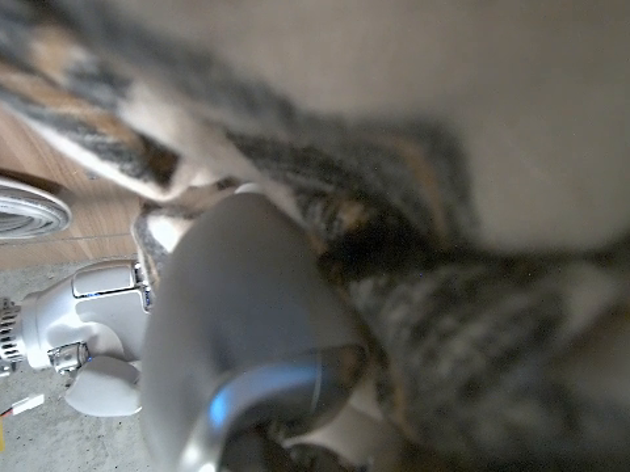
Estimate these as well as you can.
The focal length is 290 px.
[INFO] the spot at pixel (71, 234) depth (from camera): 42.3 centimetres
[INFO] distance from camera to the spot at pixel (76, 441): 59.0 centimetres
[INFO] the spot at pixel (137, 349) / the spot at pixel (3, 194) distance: 15.8 centimetres
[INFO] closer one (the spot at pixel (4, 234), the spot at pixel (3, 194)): The spot at pixel (3, 194)
